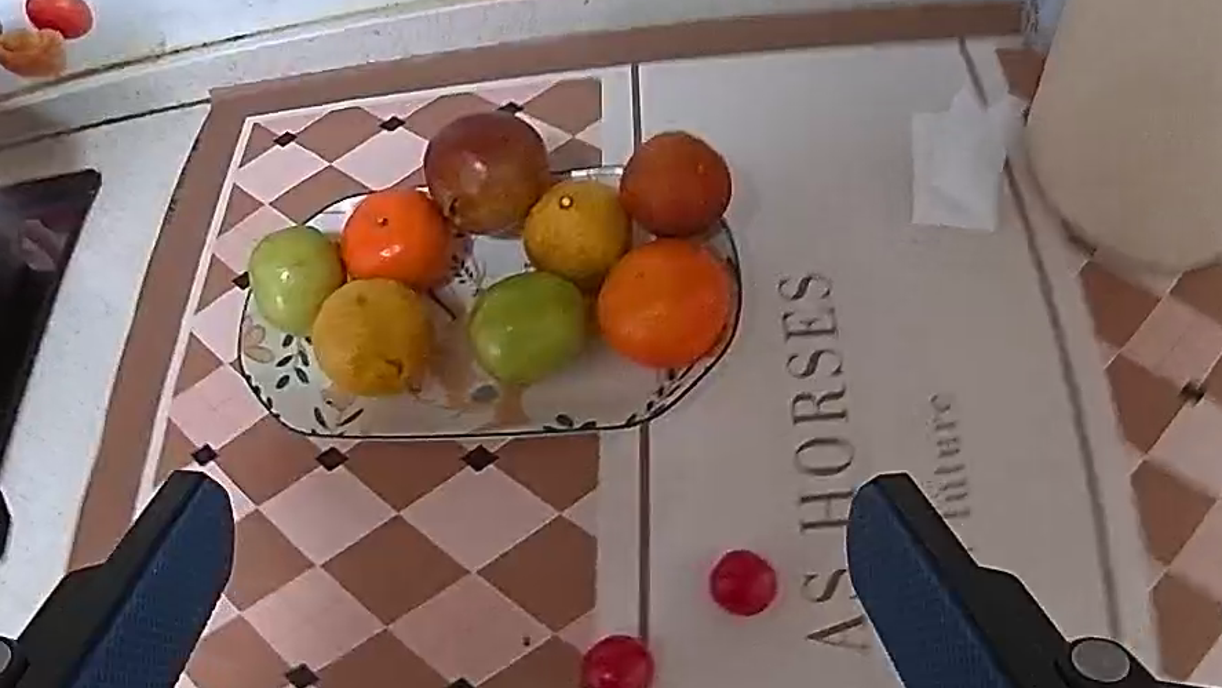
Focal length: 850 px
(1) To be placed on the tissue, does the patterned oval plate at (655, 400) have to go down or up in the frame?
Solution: Up.
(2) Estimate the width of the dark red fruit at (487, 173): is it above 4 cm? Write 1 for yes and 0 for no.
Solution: 1
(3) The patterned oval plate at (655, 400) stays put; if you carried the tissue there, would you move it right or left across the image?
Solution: Left.
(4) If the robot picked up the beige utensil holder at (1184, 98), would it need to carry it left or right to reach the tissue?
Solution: Left.
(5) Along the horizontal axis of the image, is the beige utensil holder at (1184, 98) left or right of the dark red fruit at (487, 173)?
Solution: Right.
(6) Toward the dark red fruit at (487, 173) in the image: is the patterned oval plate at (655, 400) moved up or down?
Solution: Up.
